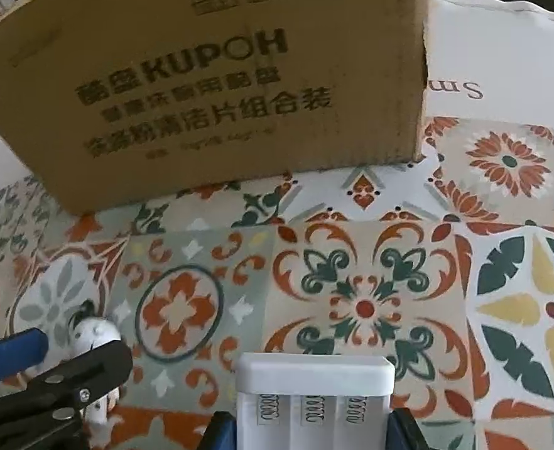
Of pixel (377, 309) and pixel (433, 107), the camera is farther from pixel (433, 107).
Between pixel (387, 425) and pixel (521, 386), the one that lies farther from the camera is pixel (521, 386).
The distance between the camera and pixel (122, 278) comes out to 21 centimeters.
From pixel (521, 386) to pixel (433, 107) it is 19 centimeters.
Of pixel (269, 178) and pixel (388, 425), the shallower in depth is pixel (388, 425).
